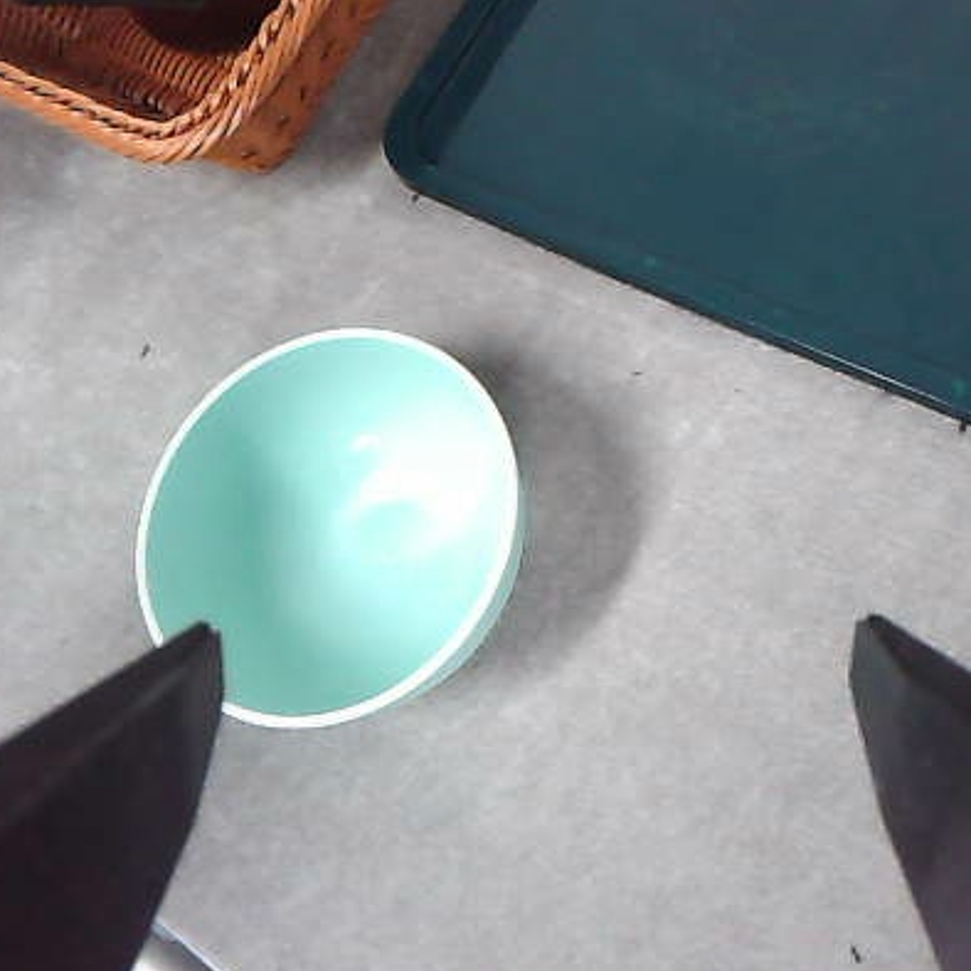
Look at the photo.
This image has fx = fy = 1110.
### If an object sitting exactly at the photo's centre swapped places with the teal ceramic bowl at (333, 513), which way would that object move, left or right?
left

### Which side edge of the image is the dark green tray at (903, 151) close to, right or left?
right

